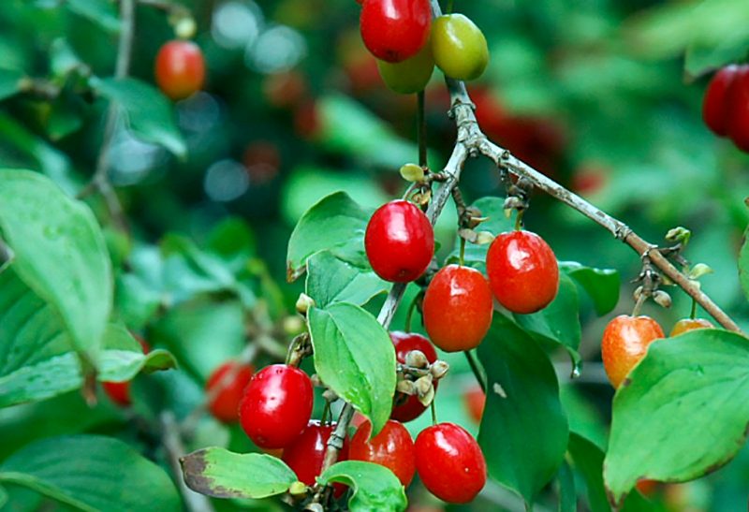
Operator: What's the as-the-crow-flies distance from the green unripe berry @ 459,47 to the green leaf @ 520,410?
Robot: 7.8 cm
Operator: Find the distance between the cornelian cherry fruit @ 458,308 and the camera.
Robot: 27.5 cm
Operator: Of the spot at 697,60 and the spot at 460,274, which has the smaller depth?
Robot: the spot at 460,274
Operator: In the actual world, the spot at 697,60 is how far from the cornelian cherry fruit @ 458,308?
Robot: 13.3 cm
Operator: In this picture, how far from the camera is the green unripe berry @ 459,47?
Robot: 28.6 cm
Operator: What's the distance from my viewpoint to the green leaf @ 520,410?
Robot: 30.8 cm
